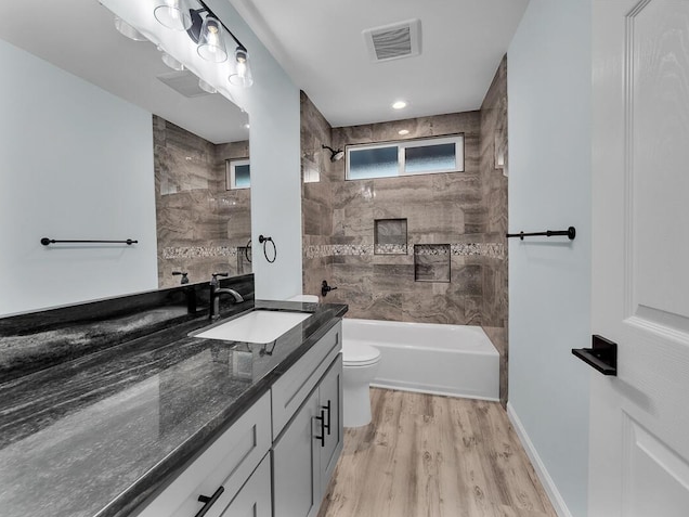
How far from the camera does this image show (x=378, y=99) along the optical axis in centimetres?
295

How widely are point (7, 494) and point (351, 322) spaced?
3.11 metres

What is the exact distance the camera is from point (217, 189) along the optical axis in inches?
65.4

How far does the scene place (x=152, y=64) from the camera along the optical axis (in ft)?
4.12

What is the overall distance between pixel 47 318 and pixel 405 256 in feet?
9.94

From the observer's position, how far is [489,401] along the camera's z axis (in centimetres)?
248

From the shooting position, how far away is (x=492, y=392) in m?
2.49

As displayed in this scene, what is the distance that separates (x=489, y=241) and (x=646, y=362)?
8.24ft

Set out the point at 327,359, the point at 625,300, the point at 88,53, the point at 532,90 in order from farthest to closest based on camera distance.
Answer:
the point at 532,90 > the point at 327,359 > the point at 88,53 > the point at 625,300

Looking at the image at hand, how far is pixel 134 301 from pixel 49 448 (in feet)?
2.37

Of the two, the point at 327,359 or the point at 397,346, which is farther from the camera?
the point at 397,346

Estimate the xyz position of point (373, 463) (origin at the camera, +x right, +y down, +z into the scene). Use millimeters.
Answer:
(164, 1175, 1787)

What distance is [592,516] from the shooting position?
2.42 ft

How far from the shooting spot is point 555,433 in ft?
4.86

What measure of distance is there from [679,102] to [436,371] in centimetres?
244

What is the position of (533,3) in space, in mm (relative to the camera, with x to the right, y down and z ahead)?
(1045, -1407, 1729)

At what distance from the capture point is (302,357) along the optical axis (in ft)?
3.72

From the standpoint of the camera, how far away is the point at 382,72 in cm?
250

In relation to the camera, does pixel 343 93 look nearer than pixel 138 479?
No

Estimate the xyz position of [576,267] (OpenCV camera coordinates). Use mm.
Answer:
(934, 35, 1256)

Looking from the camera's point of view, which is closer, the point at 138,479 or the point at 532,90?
the point at 138,479

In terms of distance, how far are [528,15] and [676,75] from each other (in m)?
1.82

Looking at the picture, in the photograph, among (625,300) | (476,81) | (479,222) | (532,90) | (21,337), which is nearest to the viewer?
(625,300)
